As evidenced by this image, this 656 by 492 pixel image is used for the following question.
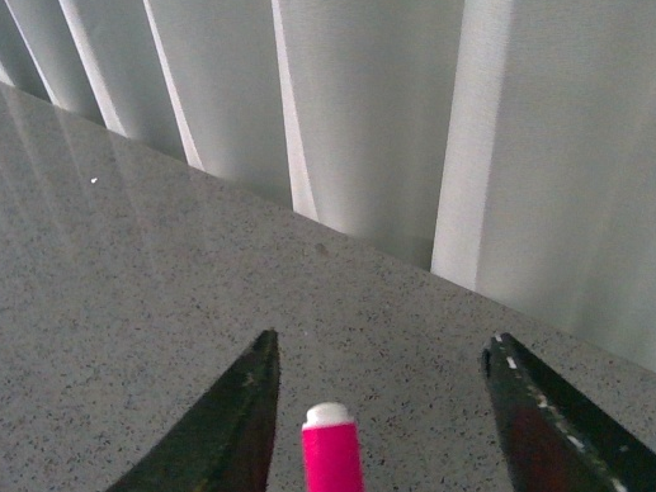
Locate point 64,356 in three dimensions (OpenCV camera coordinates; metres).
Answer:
(-0.175, 0.074, 0.337)

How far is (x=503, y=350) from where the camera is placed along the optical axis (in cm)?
9.1

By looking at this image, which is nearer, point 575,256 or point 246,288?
point 575,256

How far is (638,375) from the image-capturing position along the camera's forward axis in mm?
298

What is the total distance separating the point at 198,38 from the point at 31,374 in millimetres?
273

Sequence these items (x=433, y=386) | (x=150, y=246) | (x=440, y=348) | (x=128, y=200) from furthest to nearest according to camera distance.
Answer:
(x=128, y=200) → (x=150, y=246) → (x=440, y=348) → (x=433, y=386)

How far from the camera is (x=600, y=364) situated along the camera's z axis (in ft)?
1.004

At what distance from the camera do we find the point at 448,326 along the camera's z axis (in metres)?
0.338

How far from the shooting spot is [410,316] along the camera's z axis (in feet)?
1.140

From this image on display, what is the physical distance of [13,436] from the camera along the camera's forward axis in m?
0.295

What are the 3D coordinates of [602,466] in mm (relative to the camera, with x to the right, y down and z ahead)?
(35, 28, 64)

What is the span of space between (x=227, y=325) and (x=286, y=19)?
0.669 ft

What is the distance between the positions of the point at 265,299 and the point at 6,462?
177 millimetres

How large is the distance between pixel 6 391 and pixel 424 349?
0.265m

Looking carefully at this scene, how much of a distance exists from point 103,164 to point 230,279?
0.255 metres

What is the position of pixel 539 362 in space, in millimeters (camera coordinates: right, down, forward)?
(37, 20, 87)

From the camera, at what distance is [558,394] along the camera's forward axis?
7.8 centimetres

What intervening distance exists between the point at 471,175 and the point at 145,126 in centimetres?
38.5

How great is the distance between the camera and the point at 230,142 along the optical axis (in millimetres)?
461

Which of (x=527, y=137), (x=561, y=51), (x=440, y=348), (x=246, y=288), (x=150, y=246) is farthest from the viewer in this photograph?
(x=150, y=246)

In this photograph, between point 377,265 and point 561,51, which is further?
point 377,265

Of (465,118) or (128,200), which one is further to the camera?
(128,200)

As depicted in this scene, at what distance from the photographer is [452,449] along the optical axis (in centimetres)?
27.0
